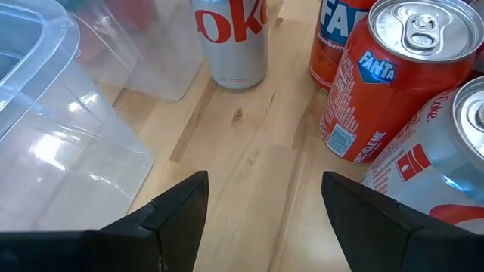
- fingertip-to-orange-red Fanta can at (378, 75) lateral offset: right: 61mm
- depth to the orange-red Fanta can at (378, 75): 129mm
